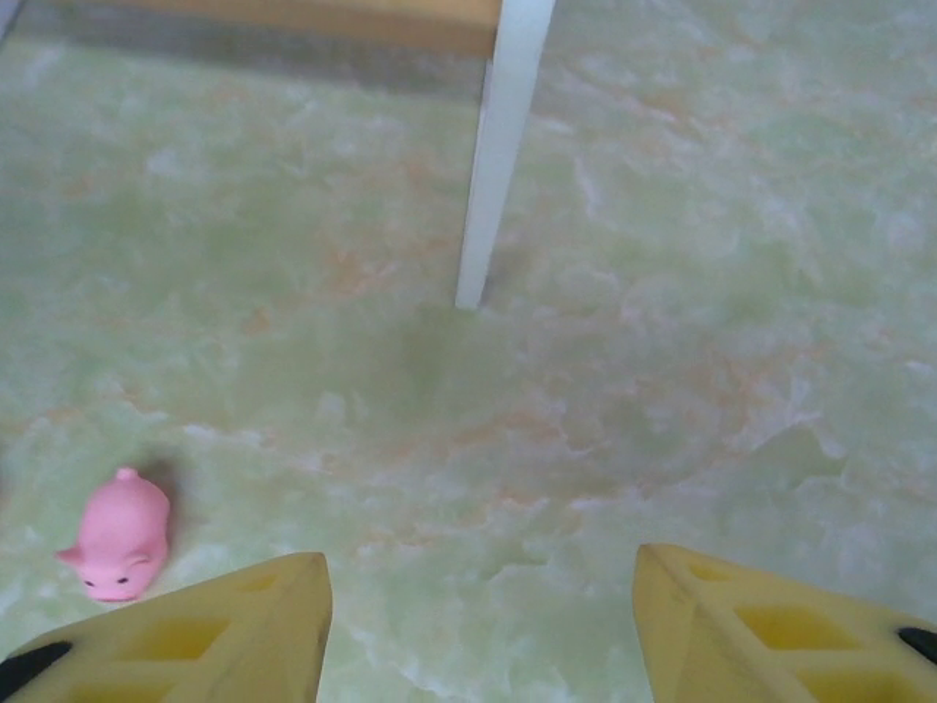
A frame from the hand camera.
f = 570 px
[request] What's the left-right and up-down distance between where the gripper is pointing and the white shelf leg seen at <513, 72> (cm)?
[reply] 0.9 centimeters to the right and 7.6 centimeters up, roughly.
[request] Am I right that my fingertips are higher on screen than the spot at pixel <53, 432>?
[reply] No.
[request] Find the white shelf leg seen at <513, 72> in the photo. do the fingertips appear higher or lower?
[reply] The fingertips are lower in the photo.
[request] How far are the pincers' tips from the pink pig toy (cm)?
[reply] I estimate 18.3 centimeters.
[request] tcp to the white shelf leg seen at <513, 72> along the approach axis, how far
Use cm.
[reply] About 9.4 centimeters.
